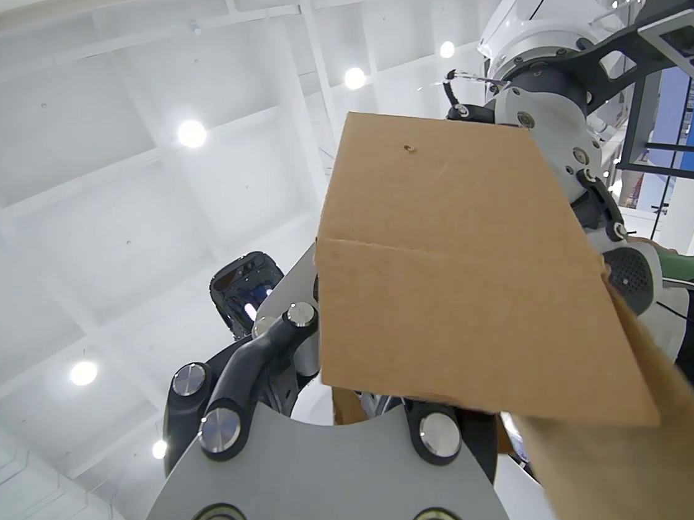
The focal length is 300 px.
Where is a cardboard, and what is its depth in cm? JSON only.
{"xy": [462, 287], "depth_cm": 6.9}
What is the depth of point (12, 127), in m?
2.891
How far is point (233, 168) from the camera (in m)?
3.916
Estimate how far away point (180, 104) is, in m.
3.419
